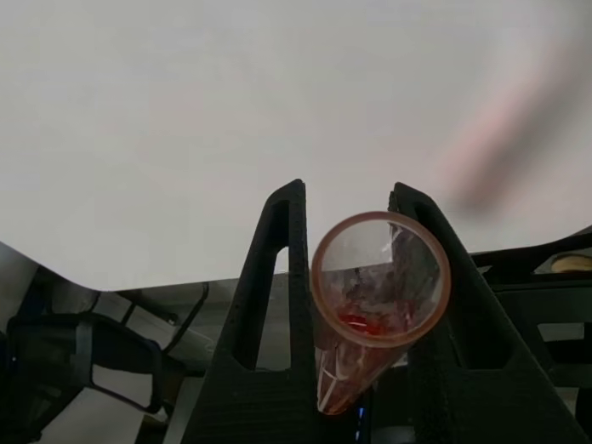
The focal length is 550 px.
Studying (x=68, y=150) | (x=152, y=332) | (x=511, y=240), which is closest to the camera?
(x=511, y=240)

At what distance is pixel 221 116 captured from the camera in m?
0.255

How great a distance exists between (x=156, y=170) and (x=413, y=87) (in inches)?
6.14

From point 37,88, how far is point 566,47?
0.766 ft

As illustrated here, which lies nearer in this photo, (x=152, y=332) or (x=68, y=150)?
(x=68, y=150)

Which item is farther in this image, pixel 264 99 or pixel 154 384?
pixel 154 384

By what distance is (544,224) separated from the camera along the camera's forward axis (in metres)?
0.264

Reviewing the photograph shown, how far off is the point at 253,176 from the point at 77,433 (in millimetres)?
2368

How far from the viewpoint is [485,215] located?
0.886 feet

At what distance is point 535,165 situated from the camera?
23.3cm

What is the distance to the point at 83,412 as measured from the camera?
230.8cm

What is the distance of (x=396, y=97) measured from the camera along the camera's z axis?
21.9cm

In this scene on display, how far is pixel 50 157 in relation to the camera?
0.322 meters

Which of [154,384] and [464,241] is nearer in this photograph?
[464,241]

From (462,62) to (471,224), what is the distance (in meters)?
0.104

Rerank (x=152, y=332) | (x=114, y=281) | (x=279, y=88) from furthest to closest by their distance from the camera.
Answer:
1. (x=152, y=332)
2. (x=114, y=281)
3. (x=279, y=88)

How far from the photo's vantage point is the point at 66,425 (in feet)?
7.365

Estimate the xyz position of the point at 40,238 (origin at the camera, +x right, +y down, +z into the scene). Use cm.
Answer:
(-19.7, 1.3, 42.7)

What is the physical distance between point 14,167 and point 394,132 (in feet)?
0.783

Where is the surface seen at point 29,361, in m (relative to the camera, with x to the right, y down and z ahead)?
(-0.920, 0.481, 1.909)

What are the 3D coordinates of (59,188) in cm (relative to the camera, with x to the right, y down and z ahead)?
(-14.9, -2.1, 34.9)

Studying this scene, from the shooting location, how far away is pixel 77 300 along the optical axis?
2357mm

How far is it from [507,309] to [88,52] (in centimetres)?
27.9
